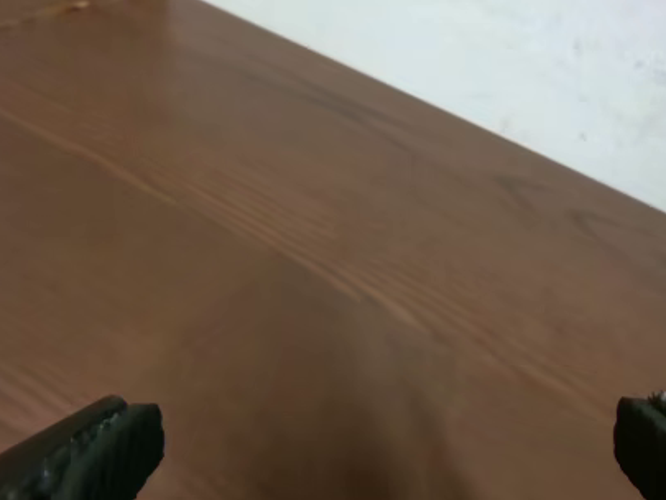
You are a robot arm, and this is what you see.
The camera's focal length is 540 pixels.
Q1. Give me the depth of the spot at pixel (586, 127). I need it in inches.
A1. 23.3 inches.

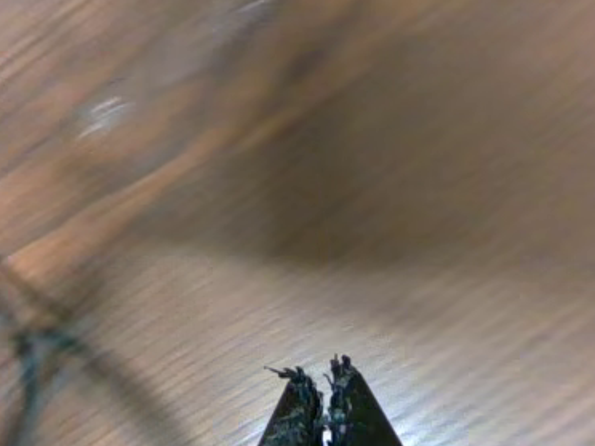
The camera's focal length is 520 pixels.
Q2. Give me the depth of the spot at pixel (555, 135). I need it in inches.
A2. 6.9 inches.

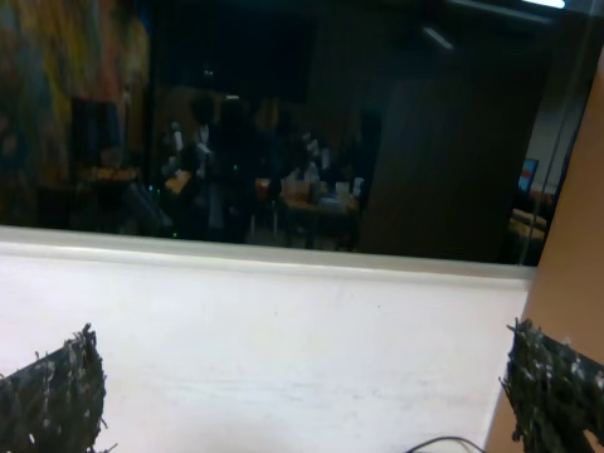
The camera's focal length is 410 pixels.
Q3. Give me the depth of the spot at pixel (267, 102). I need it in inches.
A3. 37.5 inches.

